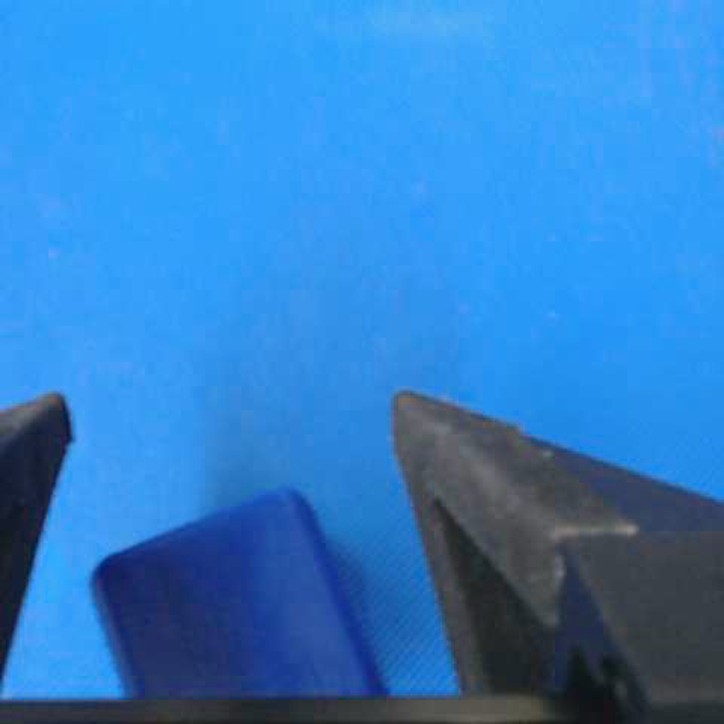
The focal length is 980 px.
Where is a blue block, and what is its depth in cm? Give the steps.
Position in the image: (239, 605)
Opposite edges: (117, 663), (346, 587)
Size in pixels = √((346 - 117)² + (663 - 587)²) = 241 px
True size ≈ 3.7 cm
Depth = focal length × true size / size in pixels = 980 × 3.7 / 241 = 15.0 cm
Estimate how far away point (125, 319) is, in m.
0.211
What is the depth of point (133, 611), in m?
0.148
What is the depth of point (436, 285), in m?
0.210
